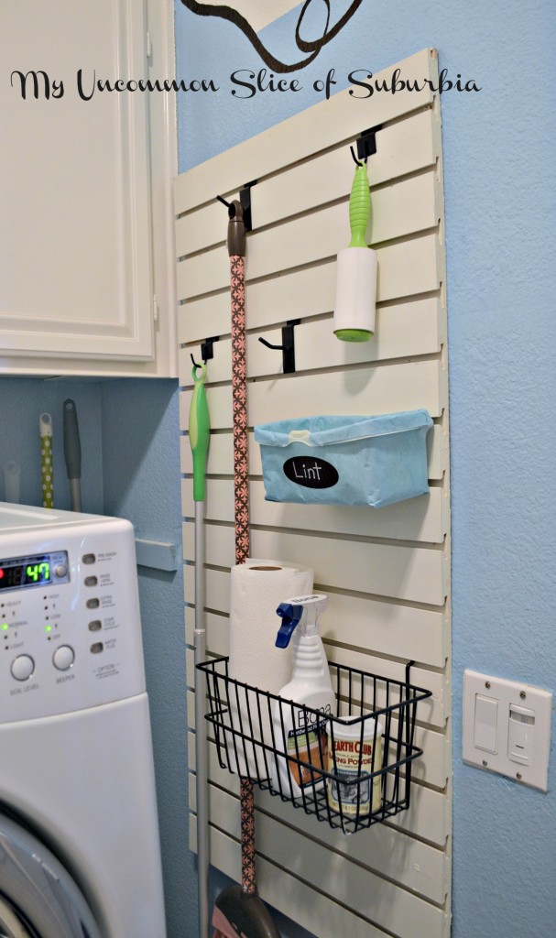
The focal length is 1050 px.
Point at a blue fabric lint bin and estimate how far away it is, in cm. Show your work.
Position in the image: (345, 459)
Edges: (263, 463), (426, 455)
Apparent size = sqrt((426 - 263)^2 + (463 - 455)^2) = 163 px
Real size ≈ 19.6 cm
Depth = focal length * real size / apparent size = 1050 * 19.6 / 163 = 126.3 cm
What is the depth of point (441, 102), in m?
1.28
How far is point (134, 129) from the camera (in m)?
1.65
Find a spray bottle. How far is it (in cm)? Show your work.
Position in the image: (303, 694)
Edges: (297, 797), (307, 596)
Apparent size = sqrt((307 - 297)^2 + (797 - 596)^2) = 201 px
Real size ≈ 25.0 cm
Depth = focal length * real size / apparent size = 1050 * 25.0 / 201 = 130.6 cm
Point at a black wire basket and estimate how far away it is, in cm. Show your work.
Position in the image: (321, 744)
Edges: (205, 717), (409, 765)
Apparent size = sqrt((409 - 205)^2 + (765 - 717)^2) = 210 px
Real size ≈ 26.0 cm
Depth = focal length * real size / apparent size = 1050 * 26.0 / 210 = 130.0 cm
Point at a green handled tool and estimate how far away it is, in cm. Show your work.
Position in the image: (356, 269)
Edges: (353, 341), (362, 164)
Apparent size = sqrt((362 - 353)^2 + (341 - 164)^2) = 177 px
Real size ≈ 21.7 cm
Depth = focal length * real size / apparent size = 1050 * 21.7 / 177 = 128.7 cm
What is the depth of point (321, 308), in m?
1.42
